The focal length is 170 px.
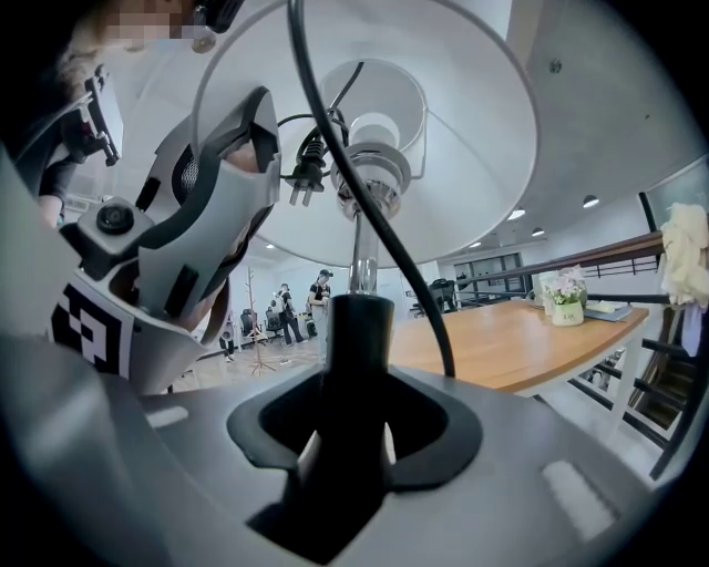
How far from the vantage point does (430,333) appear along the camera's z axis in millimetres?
761

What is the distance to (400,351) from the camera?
616mm

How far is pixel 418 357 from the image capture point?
525 mm

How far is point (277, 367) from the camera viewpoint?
2635 millimetres
